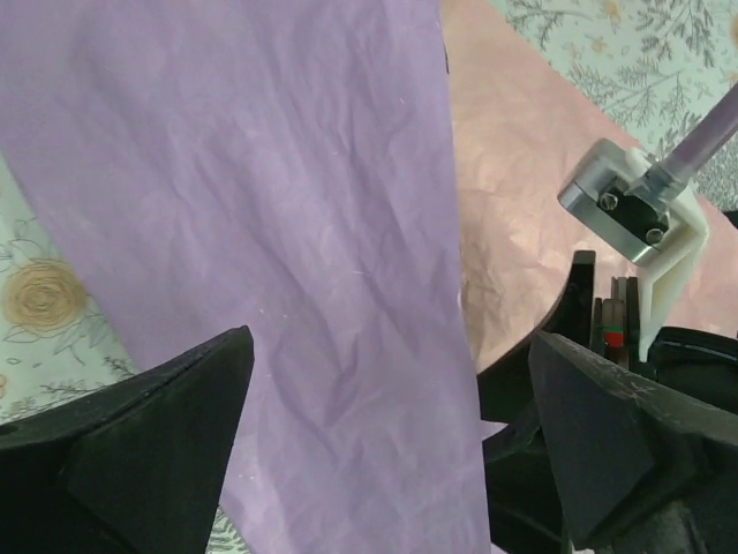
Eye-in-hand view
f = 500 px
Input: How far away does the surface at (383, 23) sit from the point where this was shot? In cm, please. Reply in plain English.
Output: The estimated depth of the surface at (383, 23) from the camera is 22.4 cm.
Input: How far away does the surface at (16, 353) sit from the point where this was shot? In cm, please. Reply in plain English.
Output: The estimated depth of the surface at (16, 353) from the camera is 27.1 cm.
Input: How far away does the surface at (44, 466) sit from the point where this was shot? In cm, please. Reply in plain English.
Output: The estimated depth of the surface at (44, 466) from the camera is 6.5 cm.
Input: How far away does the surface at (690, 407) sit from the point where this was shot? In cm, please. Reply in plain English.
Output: The estimated depth of the surface at (690, 407) from the camera is 8.3 cm.
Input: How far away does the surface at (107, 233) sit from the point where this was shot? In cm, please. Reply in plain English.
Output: The estimated depth of the surface at (107, 233) from the camera is 26.2 cm.
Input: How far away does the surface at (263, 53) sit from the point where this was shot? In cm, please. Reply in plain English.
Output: The estimated depth of the surface at (263, 53) from the camera is 24.3 cm.
